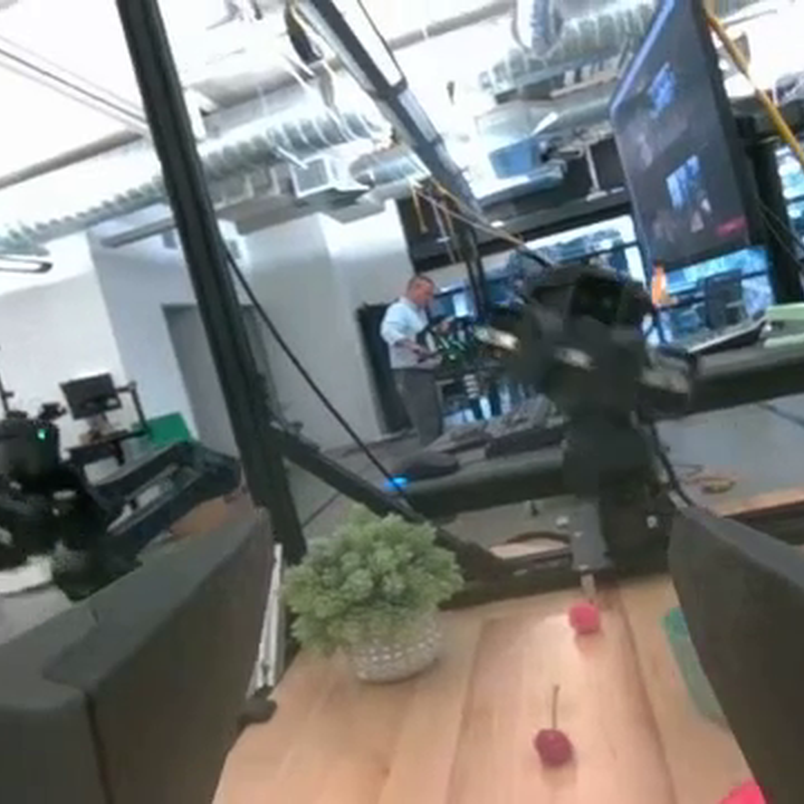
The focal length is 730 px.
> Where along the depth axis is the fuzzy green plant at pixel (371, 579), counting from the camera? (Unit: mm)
Close to 593 mm.
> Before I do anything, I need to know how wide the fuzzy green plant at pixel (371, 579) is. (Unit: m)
The fuzzy green plant at pixel (371, 579): about 0.103 m.
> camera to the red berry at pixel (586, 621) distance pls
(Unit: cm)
About 62.8 cm.
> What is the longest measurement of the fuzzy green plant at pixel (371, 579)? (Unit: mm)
Best guess, 147 mm.
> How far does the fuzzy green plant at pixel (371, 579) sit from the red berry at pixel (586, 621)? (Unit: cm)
approx 19.3 cm
